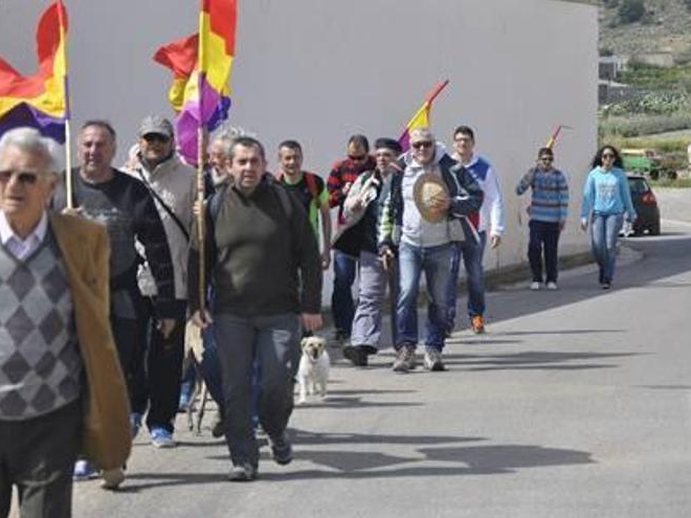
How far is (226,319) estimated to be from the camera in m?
8.41

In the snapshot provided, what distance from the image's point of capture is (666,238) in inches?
1285

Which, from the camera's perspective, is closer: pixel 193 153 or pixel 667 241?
pixel 193 153

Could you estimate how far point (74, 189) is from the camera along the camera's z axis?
8.18m

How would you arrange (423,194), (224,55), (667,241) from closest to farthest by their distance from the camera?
(224,55) < (423,194) < (667,241)

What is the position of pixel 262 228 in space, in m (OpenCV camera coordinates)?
(-0.42, -0.15, 8.33)

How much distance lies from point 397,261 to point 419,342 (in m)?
2.03

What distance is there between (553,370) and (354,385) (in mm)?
1733

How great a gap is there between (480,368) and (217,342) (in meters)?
4.74

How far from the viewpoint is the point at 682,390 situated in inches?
451

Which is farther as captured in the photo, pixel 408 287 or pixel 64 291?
pixel 408 287

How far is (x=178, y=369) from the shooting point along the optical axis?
9.12m

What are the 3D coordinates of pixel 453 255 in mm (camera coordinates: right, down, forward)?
(832, -24, 12764)

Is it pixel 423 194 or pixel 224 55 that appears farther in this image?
pixel 423 194

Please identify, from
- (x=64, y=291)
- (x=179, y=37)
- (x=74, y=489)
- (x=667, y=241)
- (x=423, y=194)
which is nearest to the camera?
(x=64, y=291)

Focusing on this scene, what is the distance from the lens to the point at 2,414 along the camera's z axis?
5.29 m

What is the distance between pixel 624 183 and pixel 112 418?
14940mm

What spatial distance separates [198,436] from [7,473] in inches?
173

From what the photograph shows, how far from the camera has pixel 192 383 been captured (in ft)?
33.8

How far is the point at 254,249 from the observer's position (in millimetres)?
8338

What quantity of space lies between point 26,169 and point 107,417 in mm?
849

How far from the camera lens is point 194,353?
925 centimetres

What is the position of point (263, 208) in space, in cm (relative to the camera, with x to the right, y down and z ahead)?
(-42, -25, 838)
